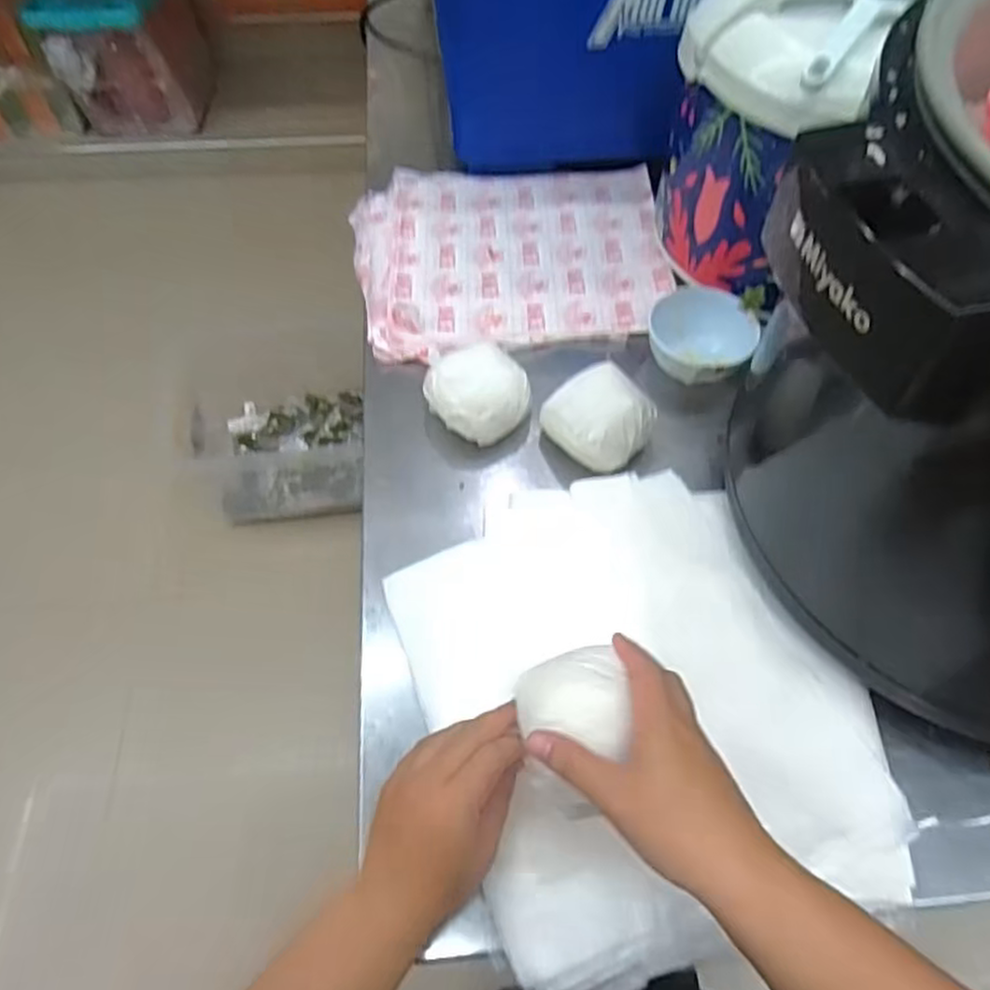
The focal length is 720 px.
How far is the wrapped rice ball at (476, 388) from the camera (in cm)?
59.5
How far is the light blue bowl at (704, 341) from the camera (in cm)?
62.5
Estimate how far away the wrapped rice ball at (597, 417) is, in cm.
57.9
